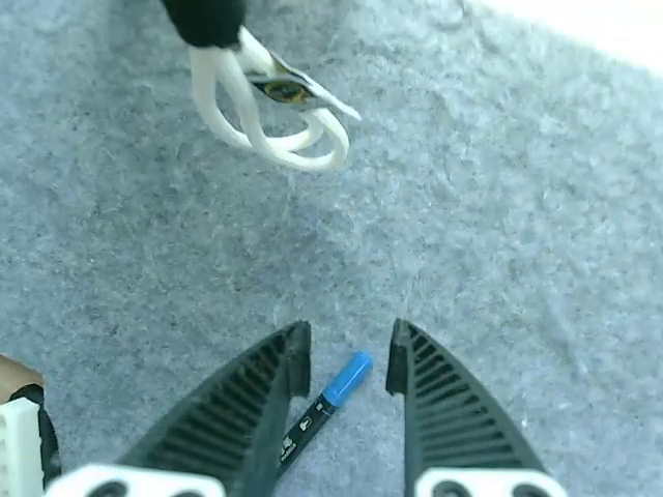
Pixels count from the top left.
<question>In terms of distance from the camera, does the blue-capped pen located at <322, 406> exceed the surface at <232, 461>? Yes or no?</question>
<answer>yes</answer>
<question>how far the surface at <574, 353> from the blue-capped pen located at <322, 406>
A rough figure will do.</question>
<answer>Roughly 11 cm in a straight line.</answer>
<question>The surface at <474, 288> is how far from the camera? A rough figure will do.</question>
<answer>About 21 cm.</answer>
<question>What distance is the surface at <88, 353> from the camera at? A rough figure will do.</question>
<answer>Its depth is about 22 cm.</answer>
